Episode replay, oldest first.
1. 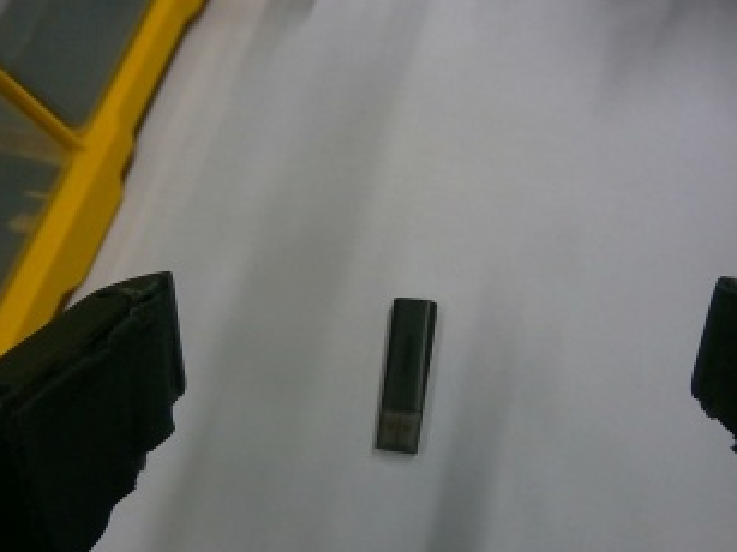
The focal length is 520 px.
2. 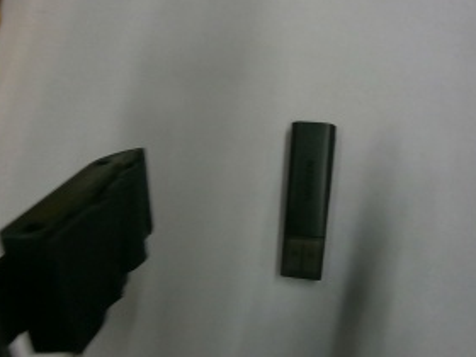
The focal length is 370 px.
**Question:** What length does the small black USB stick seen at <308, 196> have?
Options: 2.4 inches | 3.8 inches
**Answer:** 2.4 inches

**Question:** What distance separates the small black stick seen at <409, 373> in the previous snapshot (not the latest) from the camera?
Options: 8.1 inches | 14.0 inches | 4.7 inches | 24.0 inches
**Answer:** 8.1 inches

